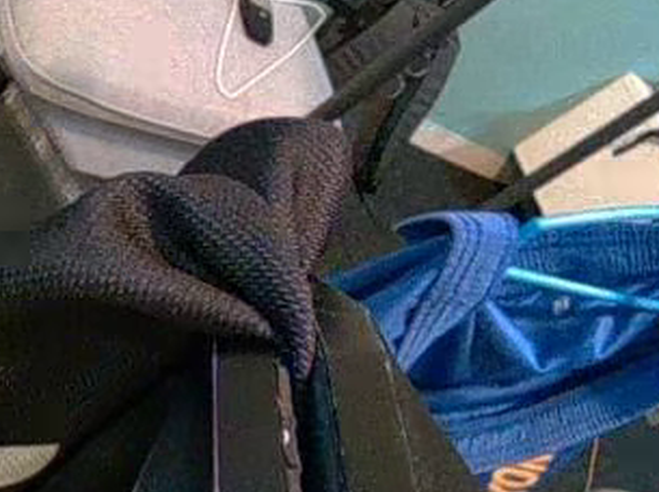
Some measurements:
What depth does the camera see the black cloth at <227, 253> at, in m?
~0.090 m
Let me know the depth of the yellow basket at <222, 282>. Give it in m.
not in this picture
